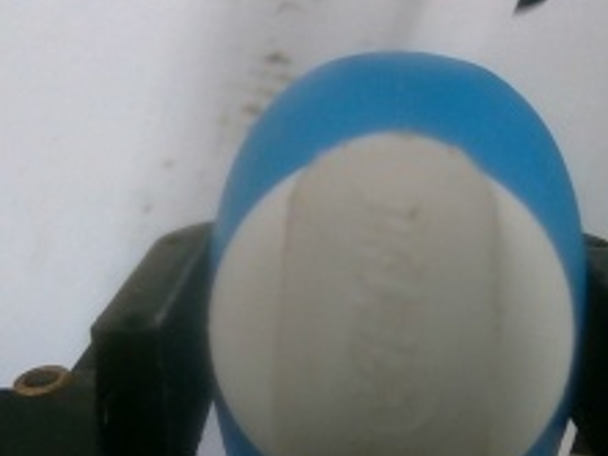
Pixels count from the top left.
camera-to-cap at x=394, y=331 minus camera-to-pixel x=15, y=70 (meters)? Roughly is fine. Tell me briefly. Just about -0.33m.
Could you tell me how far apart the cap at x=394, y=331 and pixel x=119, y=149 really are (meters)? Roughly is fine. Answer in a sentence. The distance is about 0.35m.
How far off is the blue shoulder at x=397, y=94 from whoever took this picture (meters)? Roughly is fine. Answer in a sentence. It's about 0.08m away.
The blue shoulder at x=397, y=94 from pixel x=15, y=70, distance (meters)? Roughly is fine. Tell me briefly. Around 0.39m, point to point.
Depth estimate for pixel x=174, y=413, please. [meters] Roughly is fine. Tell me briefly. Roughly 0.08m from the viewpoint.
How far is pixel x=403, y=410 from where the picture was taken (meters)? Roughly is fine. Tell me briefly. Somewhere near 0.07m.
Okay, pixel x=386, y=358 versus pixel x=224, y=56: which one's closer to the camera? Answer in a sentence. I'd say pixel x=386, y=358.
